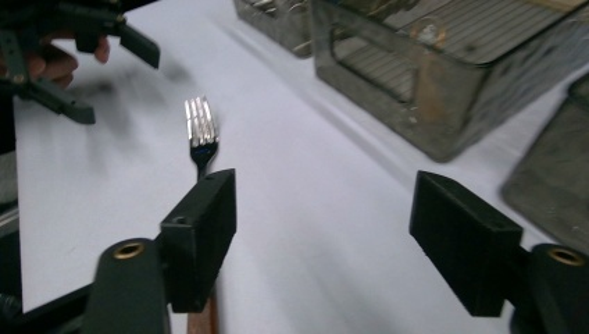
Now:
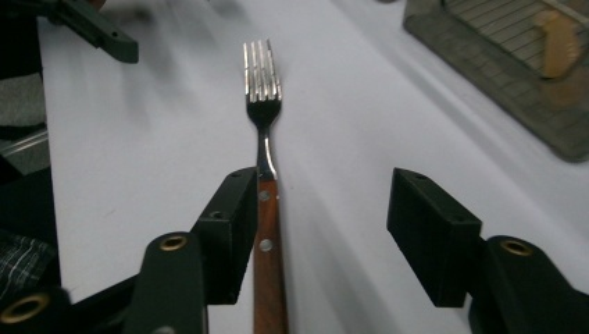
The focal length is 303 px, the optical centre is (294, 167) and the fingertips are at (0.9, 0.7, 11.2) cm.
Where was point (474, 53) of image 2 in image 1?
[365, 91]
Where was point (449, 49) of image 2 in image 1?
[349, 89]
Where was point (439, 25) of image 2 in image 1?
[339, 73]
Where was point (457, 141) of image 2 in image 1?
[358, 157]
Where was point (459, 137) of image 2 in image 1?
[359, 154]
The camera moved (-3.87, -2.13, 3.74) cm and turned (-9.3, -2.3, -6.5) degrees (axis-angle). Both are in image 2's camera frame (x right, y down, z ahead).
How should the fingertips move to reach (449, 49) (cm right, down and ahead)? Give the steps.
Same point in image 1: (349, 89)
Lens distortion: small
With the camera's turn undone = (349, 89) rotated by (9.3, 2.3, 6.5) degrees = (377, 41)
Parallax in x = 377 − 449 = -72 px
Pixels from centre = 377 − 294 = 83 px
Depth = (focal length × move right − pixels from centre × move ahead) ÷ parallax = (303 × (-3.87) − 83 × 3.74) ÷ (-72) = (-1172.61 − 310.42) ÷ (-72) = -1483.03 ÷ (-72) = 20.6 cm
Right of the camera = (x − centre x) × depth ÷ focal length = (449 − 294) × 20.6 ÷ 303 = 10.5 cm
Down from the camera = (y − centre y) × depth ÷ focal length = (49 − 167) × 20.6 ÷ 303 = -8.0 cm
Offset = (right, down, depth) − fingertips = (10.5, -8.0, 20.6) − (0.9, 0.7, 11.2) = (9.6, -8.7, 9.4) cm
If I closed now, would that point be between the fingertips? no
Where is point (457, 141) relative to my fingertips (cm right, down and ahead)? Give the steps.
Same point in image 1: (358, 157)
Lens distortion: small
With the camera's turn undone = (358, 157) rotated by (9.3, 2.3, 6.5) degrees = (376, 115)
Parallax in x = 376 − 457 = -81 px
Pixels from centre = 376 − 294 = 82 px
Depth = (focal length × move right − pixels from centre × move ahead) ÷ parallax = (303 × (-3.87) − 82 × 3.74) ÷ (-81) = (-1172.61 − 306.68) ÷ (-81) = -1479.29 ÷ (-81) = 18.3 cm
Right of the camera = (x − centre x) × depth ÷ focal length = (457 − 294) × 18.3 ÷ 303 = 9.8 cm
Down from the camera = (y − centre y) × depth ÷ focal length = (141 − 167) × 18.3 ÷ 303 = -1.6 cm
Offset = (right, down, depth) − fingertips = (9.8, -1.6, 18.3) − (0.9, 0.7, 11.2) = (8.9, -2.3, 7.1) cm
If I closed now, would that point be between the fingertips? no
